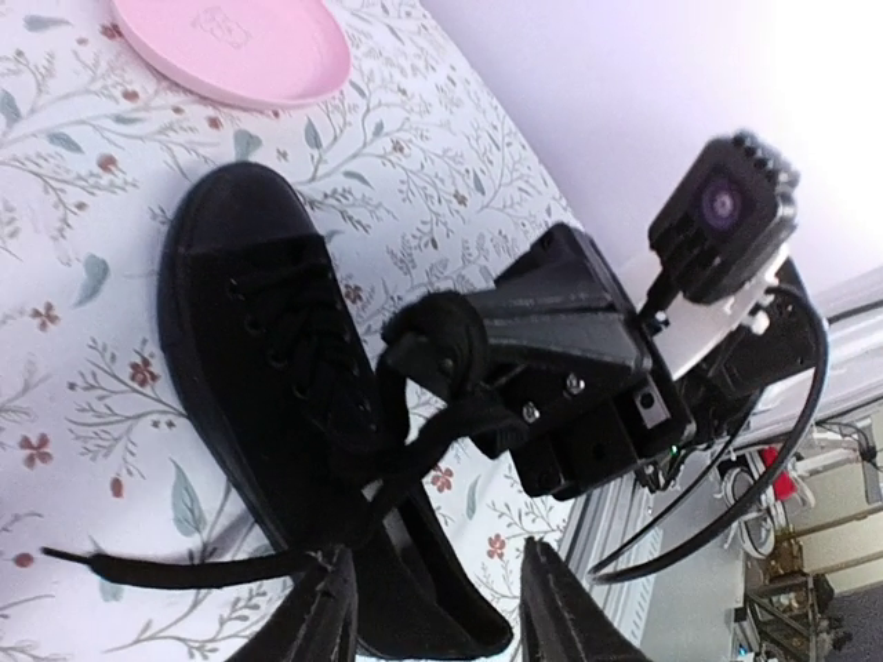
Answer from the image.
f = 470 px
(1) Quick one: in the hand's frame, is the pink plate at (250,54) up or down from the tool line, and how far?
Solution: Up 141 mm.
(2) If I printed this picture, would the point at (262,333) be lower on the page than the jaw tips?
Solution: No.
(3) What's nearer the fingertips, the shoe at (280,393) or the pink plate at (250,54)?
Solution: The shoe.
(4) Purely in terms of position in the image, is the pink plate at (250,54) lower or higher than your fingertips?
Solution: Higher.
